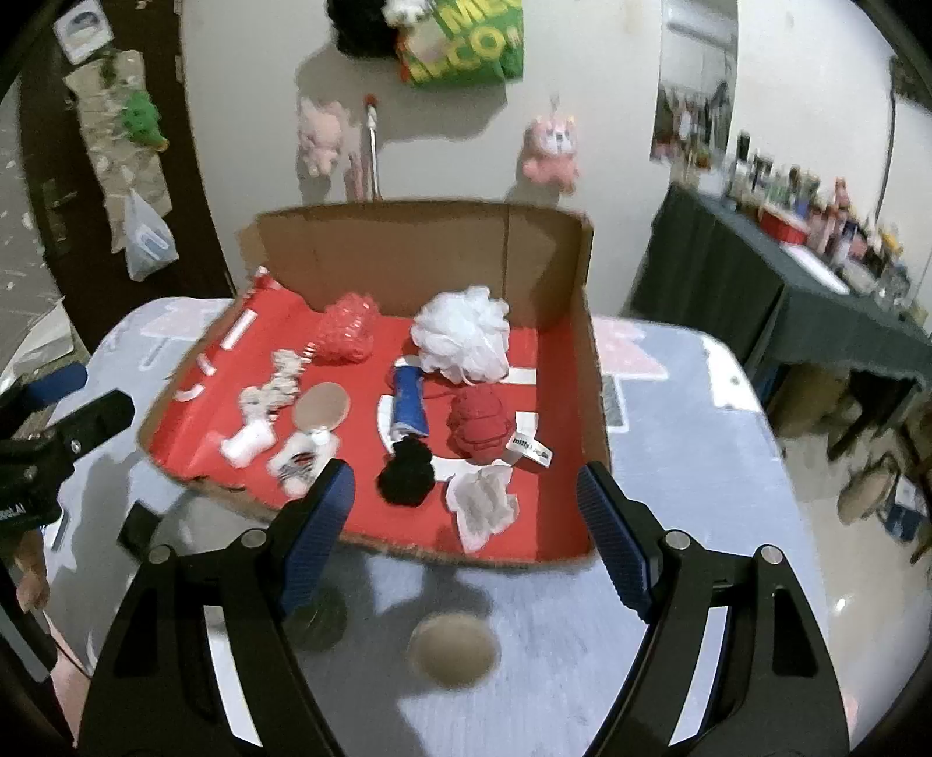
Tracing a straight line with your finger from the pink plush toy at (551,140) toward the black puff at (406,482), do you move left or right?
left
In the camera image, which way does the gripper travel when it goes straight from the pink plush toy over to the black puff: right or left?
left
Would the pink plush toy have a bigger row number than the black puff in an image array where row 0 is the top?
no
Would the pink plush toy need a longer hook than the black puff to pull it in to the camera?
yes
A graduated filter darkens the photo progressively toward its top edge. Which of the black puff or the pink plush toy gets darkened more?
the pink plush toy
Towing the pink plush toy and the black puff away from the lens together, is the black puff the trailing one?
yes
